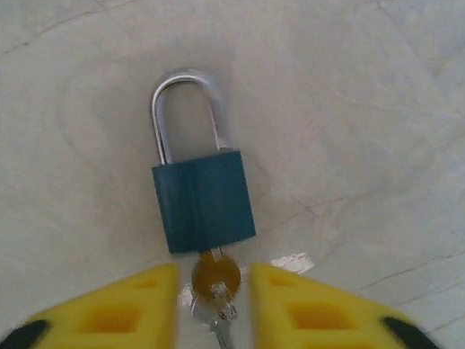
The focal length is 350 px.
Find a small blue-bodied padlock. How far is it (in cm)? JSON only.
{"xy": [200, 192], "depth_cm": 9.7}
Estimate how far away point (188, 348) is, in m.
0.116
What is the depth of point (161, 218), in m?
0.107
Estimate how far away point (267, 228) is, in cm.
11.0
